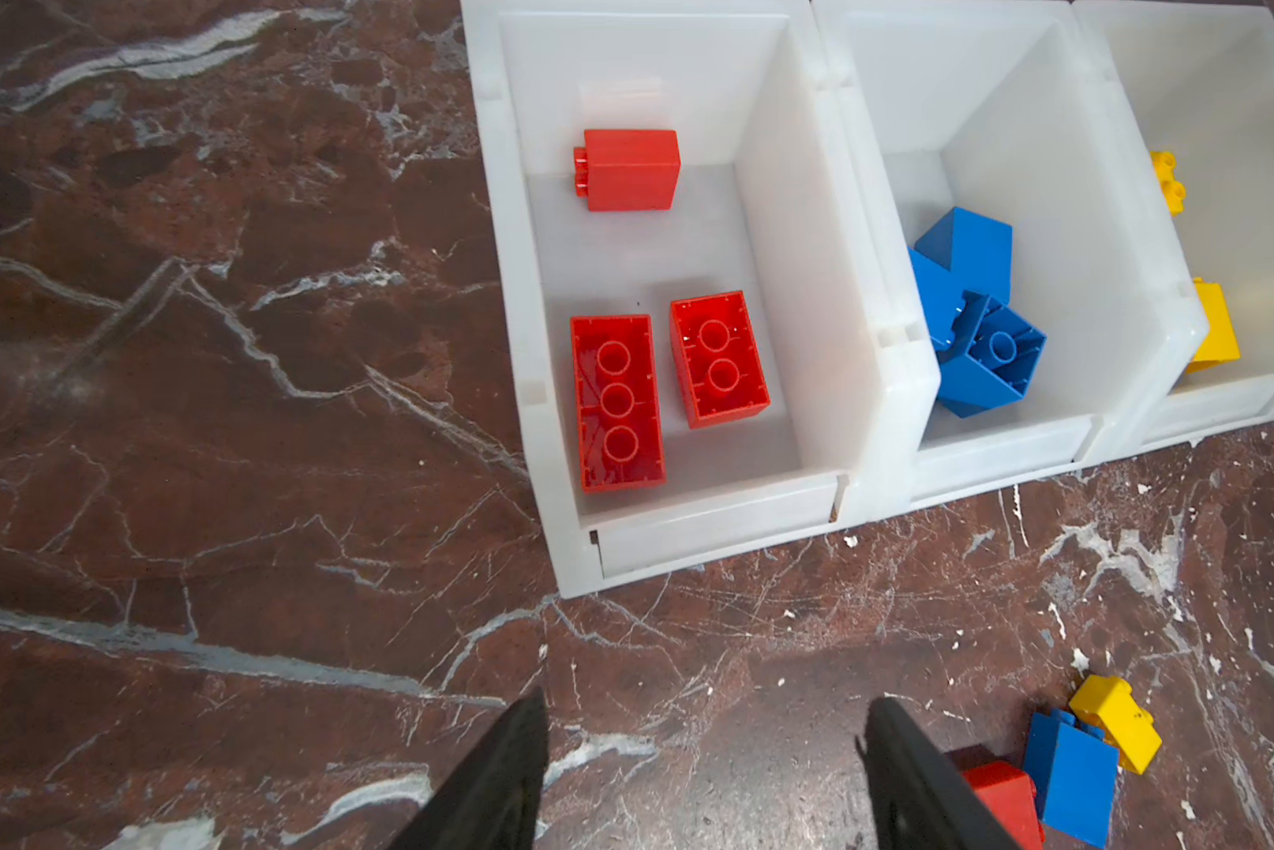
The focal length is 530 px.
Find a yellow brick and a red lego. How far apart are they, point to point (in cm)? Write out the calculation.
Yellow brick: pixel (1105, 705), depth: about 23.7 cm
Red lego: pixel (610, 343), depth: about 21.1 cm
Gap across the image: about 26.1 cm
Depth gap = 23.7 - 21.1 = 2.6 cm
Total distance = sqrt(gap across the image^2 + depth gap^2) = sqrt(26.1^2 + 2.6^2) = 26.2 cm
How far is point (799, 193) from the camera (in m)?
0.204
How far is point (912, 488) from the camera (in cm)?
20.8
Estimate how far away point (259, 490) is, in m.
0.197
